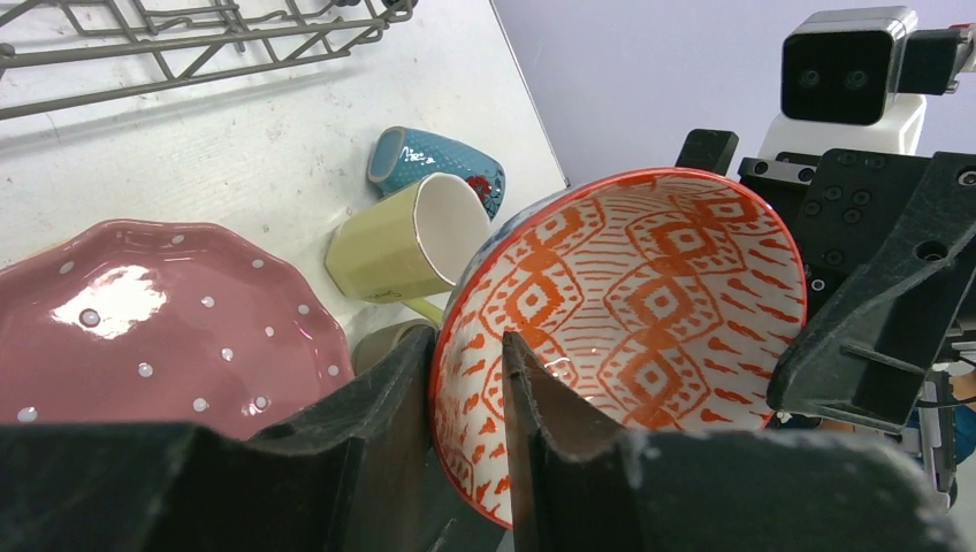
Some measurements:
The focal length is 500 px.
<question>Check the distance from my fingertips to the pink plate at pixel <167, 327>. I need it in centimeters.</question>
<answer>Around 18.6 cm, I'd say.</answer>
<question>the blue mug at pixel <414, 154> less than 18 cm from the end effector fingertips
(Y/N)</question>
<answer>N.</answer>
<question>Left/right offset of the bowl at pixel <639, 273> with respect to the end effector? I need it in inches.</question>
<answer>From here, 2.3 in to the right.</answer>
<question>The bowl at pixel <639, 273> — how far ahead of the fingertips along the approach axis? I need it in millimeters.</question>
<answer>33 mm more.</answer>
